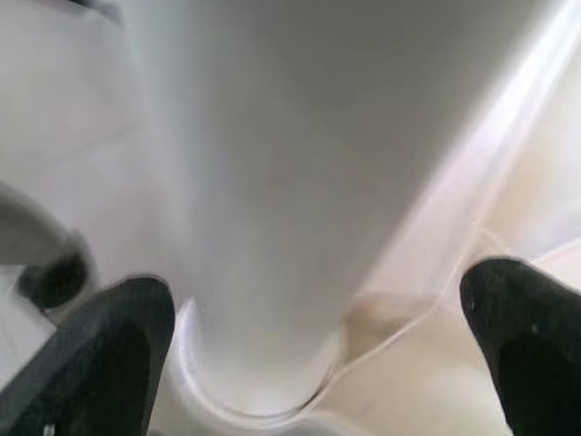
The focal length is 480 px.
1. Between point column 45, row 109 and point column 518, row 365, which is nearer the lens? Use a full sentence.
Between point column 518, row 365 and point column 45, row 109, the one that comes first in depth is point column 518, row 365.
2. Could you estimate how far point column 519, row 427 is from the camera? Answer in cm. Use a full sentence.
Point column 519, row 427 sits 8.4 centimetres from the camera.
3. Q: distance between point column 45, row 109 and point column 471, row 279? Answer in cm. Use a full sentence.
The direct distance between point column 45, row 109 and point column 471, row 279 works out to 91.1 centimetres.
